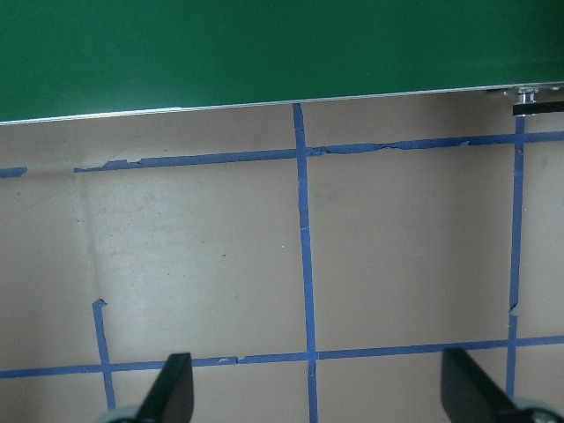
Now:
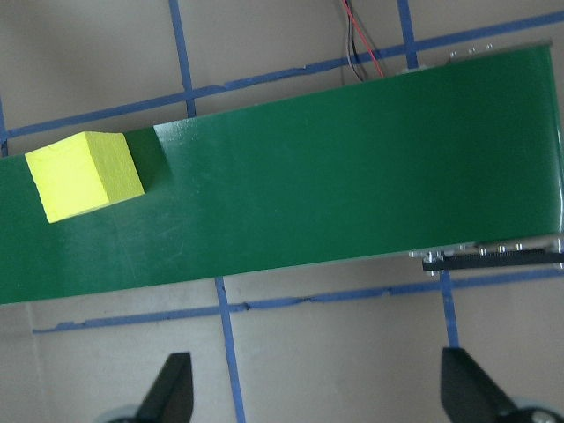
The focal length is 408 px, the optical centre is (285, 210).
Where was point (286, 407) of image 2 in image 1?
[354, 253]
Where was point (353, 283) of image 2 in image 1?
[435, 131]
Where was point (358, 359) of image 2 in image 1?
[429, 206]
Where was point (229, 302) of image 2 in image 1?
[307, 146]
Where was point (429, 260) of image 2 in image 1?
[523, 101]
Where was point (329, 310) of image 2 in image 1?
[408, 158]
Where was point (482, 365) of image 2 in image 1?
[539, 214]
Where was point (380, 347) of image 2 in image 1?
[451, 196]
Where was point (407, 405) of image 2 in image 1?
[468, 251]
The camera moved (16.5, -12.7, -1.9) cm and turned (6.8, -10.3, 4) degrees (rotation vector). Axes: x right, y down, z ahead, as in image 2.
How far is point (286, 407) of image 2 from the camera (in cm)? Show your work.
Same point in image 1: (354, 253)
Lens distortion: small
Without the rotation = (354, 253) rotated by (-6.8, 10.3, -4) degrees = (440, 298)
Disparity in x = 440 - 286 = 154 px
Pixels from centre = 440 - 285 = 155 px
Depth = (focal length * move right - pixels from centre * move ahead) / disparity = (408 * 16.5 - 155 * (-1.9)) / 154 = (6732 - (-294.5)) / 154 = 7026.5 / 154 = 45.6 cm
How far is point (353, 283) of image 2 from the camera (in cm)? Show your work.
Same point in image 1: (435, 131)
Lens distortion: small
Without the rotation = (435, 131) rotated by (-6.8, 10.3, -4) degrees = (517, 162)
Disparity in x = 517 - 353 = 164 px
Pixels from centre = 517 - 285 = 232 px
Depth = (focal length * move right - pixels from centre * move ahead) / disparity = (408 * 16.5 - 232 * (-1.9)) / 164 = (6732 - (-440.8)) / 164 = 7172.8 / 164 = 43.7 cm
